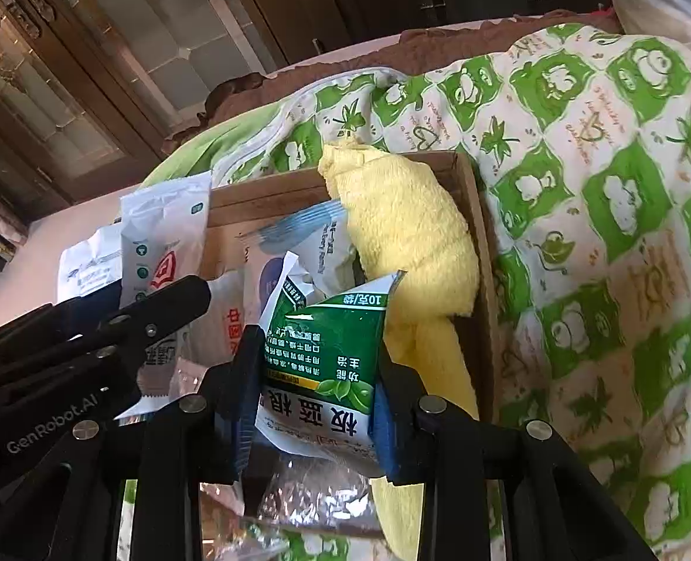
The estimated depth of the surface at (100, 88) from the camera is 91.1 centimetres.
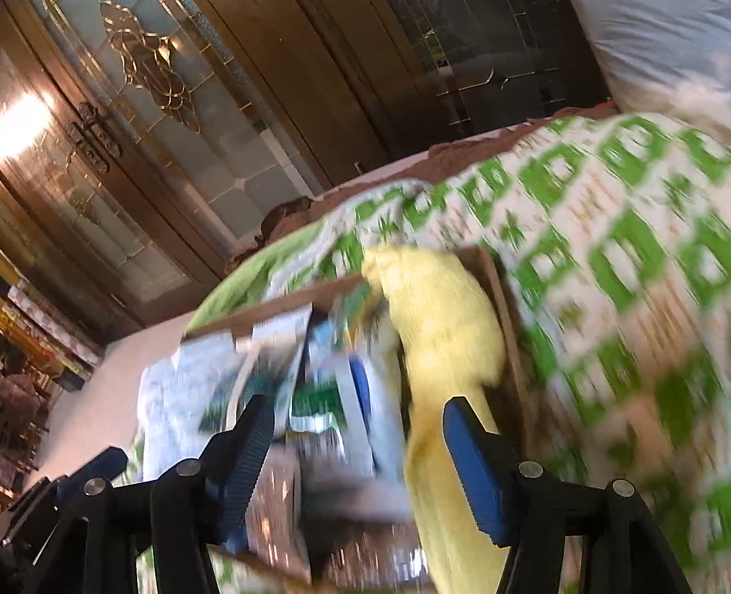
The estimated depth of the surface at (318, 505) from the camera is 16.6 centimetres.
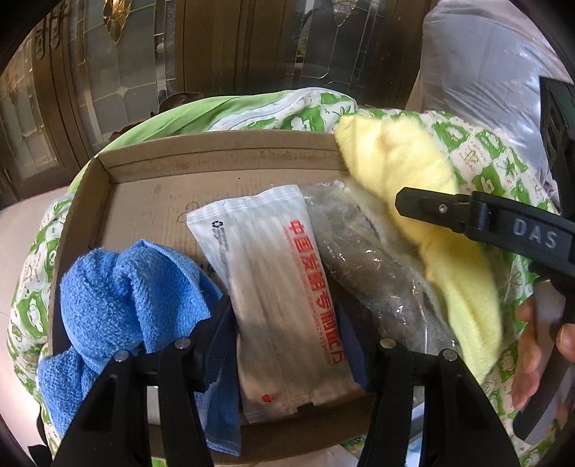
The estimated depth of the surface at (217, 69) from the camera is 59.5 centimetres.
